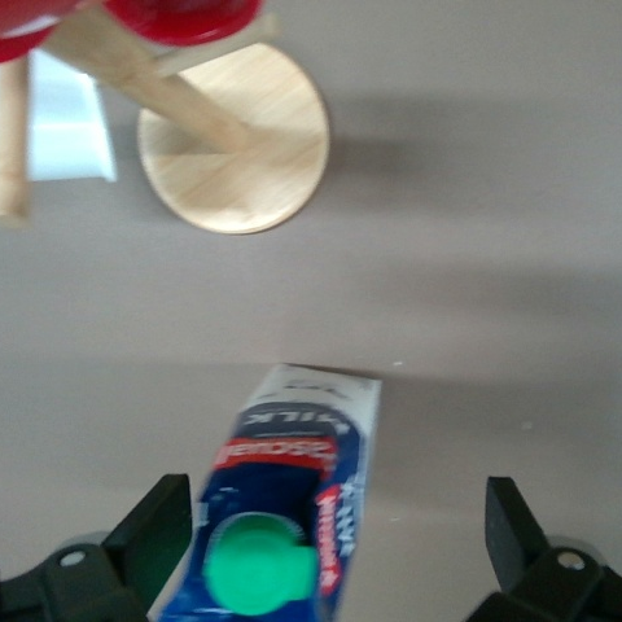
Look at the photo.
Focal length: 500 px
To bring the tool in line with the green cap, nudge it left.
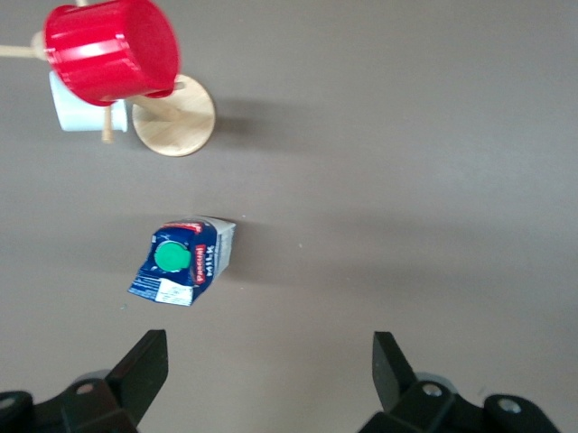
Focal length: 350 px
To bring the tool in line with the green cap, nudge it left.
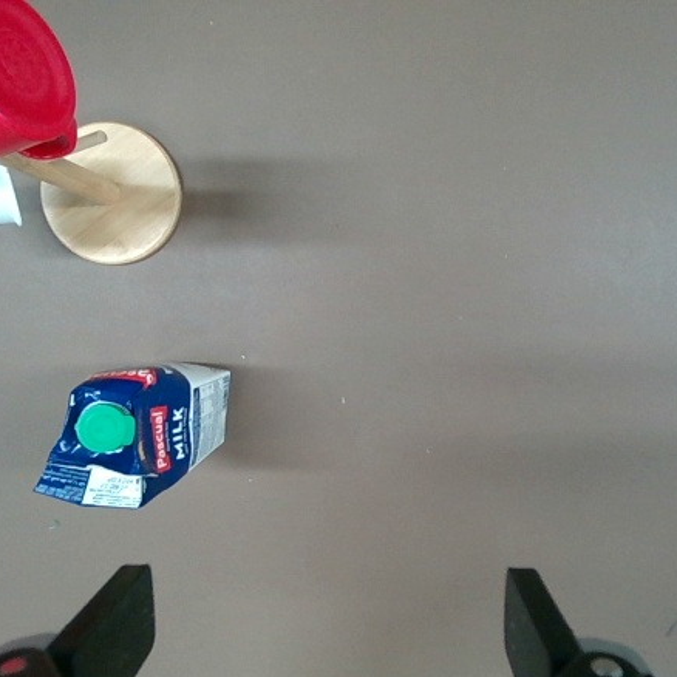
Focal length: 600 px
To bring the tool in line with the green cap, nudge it left.
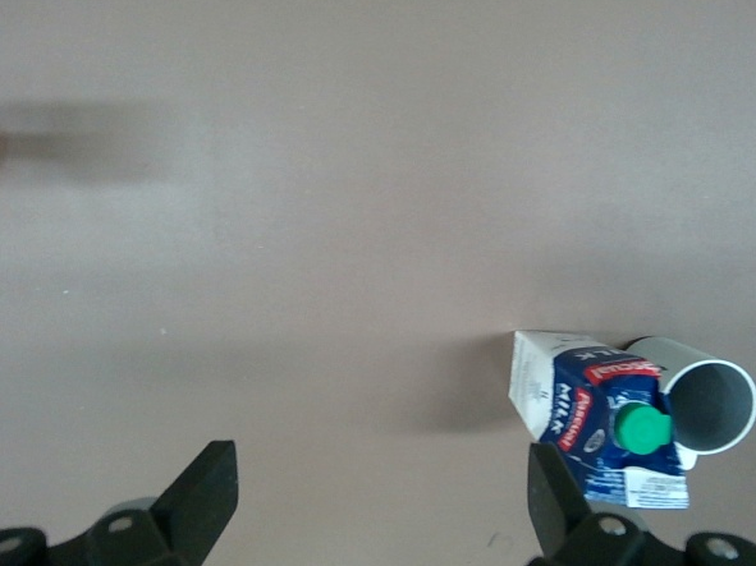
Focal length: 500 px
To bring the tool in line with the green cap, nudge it right.
